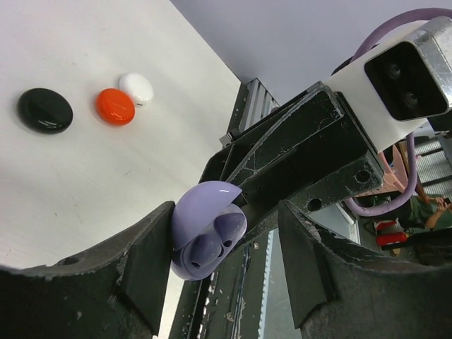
breadth of the red disc at [115, 106] (millimeters): 45
the black disc at [44, 111]/the red disc at [115, 106] farther from lens: red disc
